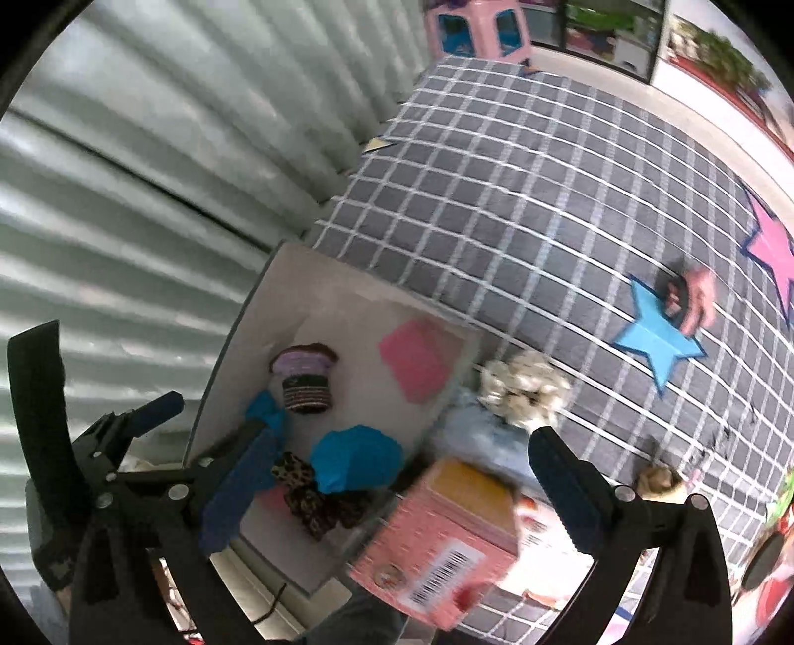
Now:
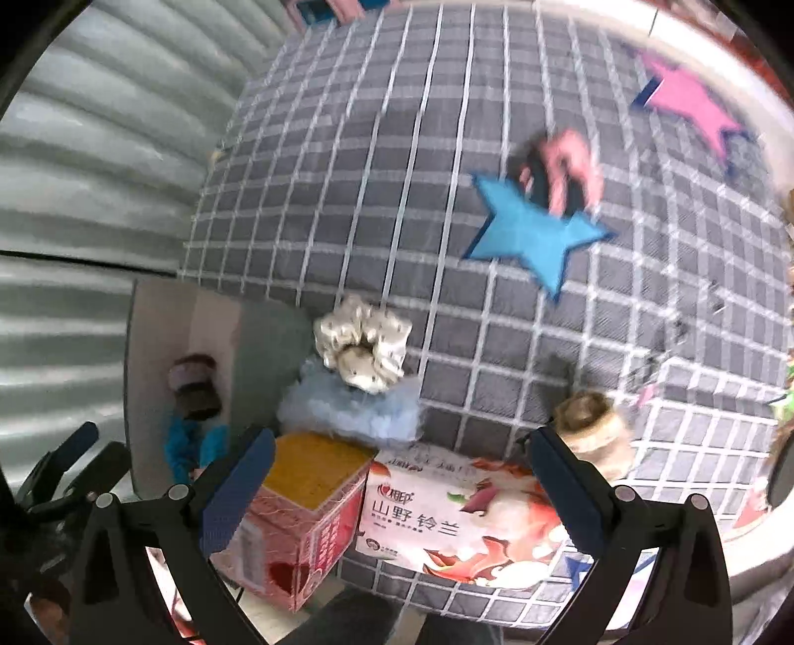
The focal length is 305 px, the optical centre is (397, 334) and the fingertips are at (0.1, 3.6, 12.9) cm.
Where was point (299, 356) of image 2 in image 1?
[455, 385]
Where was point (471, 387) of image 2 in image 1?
[589, 446]
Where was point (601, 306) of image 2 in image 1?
[685, 406]
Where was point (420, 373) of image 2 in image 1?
[559, 427]
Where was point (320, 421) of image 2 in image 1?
[476, 452]
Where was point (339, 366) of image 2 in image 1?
[511, 408]
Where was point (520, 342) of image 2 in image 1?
[630, 420]
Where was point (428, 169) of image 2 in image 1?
[600, 260]
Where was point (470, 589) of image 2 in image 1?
[520, 614]
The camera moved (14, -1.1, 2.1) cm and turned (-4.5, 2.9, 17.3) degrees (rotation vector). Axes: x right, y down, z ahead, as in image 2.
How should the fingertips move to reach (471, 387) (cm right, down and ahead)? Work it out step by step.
Match in image 1: (589, 446)
Lens distortion: too large to triangulate
Depth ~ 23.5 cm
Right of the camera ~ 5.9 cm
Down from the camera ~ 4.2 cm
Offset = (right, down, depth) - fingertips = (5.9, 4.2, 23.5) - (0.1, 3.6, 12.9) = (5.8, 0.6, 10.6) cm
If I closed now, would that point be between the fingertips? no
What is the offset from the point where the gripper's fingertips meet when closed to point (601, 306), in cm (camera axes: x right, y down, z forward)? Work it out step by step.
Match in image 1: (685, 406)
Lens distortion: too large to triangulate
Depth ~ 20.0 cm
Right of the camera ~ 16.0 cm
Down from the camera ~ -2.2 cm
Offset = (right, down, depth) - fingertips = (16.0, -2.2, 20.0) - (0.1, 3.6, 12.9) = (15.9, -5.8, 7.1) cm
If I closed now, would that point be between the fingertips? no
